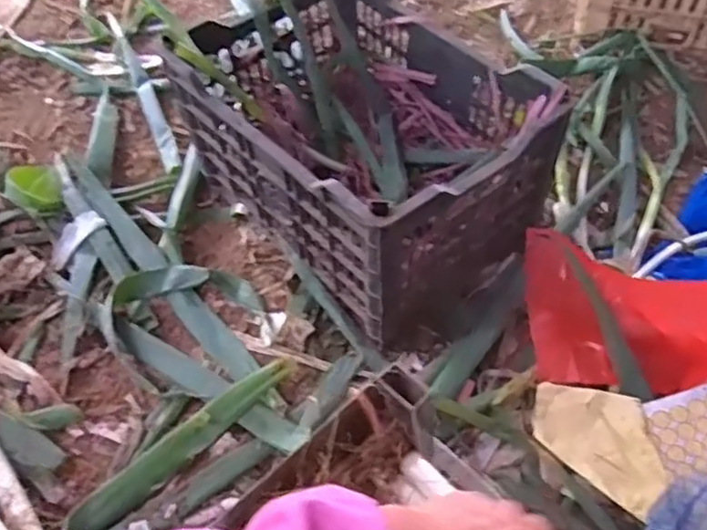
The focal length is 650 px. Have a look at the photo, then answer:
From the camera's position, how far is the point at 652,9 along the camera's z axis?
1.169 metres

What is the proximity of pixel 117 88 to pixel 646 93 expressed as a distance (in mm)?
953

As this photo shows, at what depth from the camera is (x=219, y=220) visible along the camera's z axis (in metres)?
1.088

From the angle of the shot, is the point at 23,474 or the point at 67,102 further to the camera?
the point at 67,102

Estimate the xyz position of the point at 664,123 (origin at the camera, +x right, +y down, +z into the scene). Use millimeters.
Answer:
(556, -251, 1131)

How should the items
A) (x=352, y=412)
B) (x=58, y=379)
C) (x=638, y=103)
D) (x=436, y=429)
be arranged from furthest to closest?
(x=638, y=103) → (x=58, y=379) → (x=436, y=429) → (x=352, y=412)

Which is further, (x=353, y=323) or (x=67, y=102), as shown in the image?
(x=67, y=102)

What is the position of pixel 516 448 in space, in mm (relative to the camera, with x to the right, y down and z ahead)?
(200, 224, 778)

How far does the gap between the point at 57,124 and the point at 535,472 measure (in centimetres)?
98.3

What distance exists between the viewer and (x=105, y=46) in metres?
1.281

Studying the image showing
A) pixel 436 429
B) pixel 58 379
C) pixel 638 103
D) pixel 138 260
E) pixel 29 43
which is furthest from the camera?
pixel 29 43

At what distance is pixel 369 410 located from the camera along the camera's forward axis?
1.653 feet

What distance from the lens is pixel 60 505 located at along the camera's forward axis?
30.87 inches

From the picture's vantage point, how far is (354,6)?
1.021 metres

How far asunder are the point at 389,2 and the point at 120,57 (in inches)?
21.80

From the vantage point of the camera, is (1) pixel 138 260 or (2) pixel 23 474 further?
(1) pixel 138 260

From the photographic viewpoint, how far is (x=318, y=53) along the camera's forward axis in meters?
1.054

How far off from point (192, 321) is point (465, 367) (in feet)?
1.256

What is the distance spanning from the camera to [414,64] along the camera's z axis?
3.235ft

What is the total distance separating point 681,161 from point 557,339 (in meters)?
0.478

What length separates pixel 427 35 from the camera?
93.0cm

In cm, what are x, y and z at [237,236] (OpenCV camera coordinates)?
(-17.9, -4.3, 103.0)

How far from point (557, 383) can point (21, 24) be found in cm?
121.1
